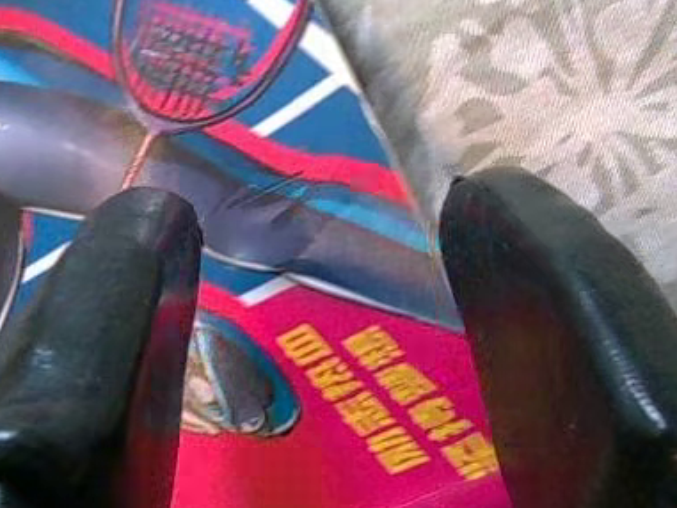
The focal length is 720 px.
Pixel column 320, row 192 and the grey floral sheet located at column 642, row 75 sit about 6 centimeters from each other.
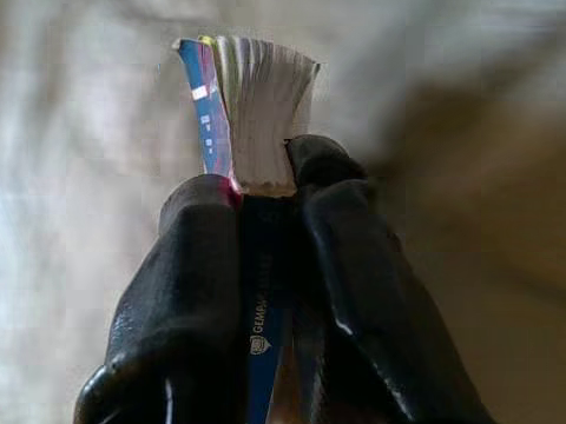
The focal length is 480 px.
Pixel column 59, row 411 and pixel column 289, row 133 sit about 47 centimeters from each other.
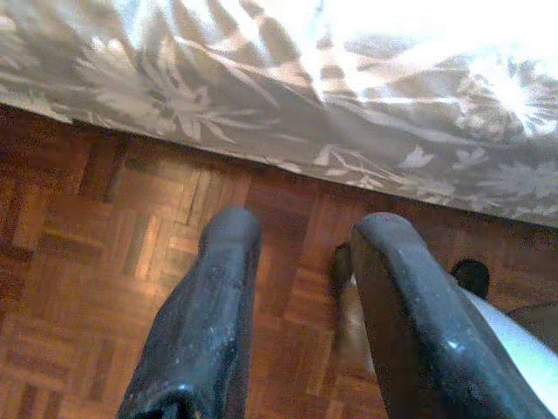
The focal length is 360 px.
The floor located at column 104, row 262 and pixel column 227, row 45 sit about 58 centimeters from each other.
